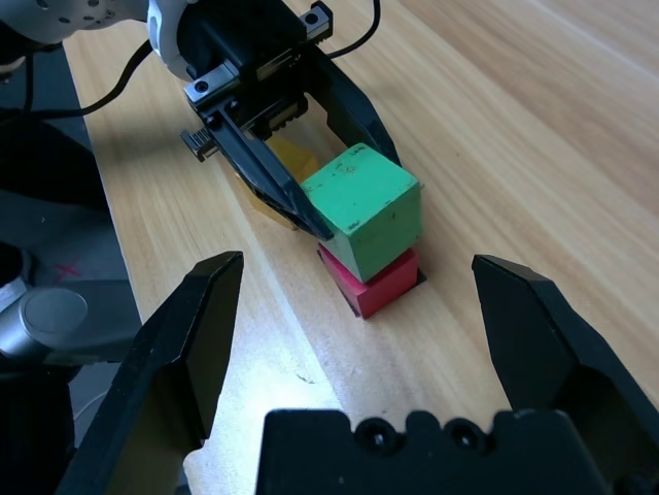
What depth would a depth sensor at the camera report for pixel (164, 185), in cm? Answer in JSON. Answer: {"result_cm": 32.4}
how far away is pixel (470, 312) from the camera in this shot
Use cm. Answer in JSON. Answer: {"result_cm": 23.1}
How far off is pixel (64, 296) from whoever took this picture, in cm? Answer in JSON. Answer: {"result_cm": 39.1}
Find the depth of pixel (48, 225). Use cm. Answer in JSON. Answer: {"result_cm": 119.4}
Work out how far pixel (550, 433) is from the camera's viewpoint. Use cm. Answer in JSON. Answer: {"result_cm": 6.1}
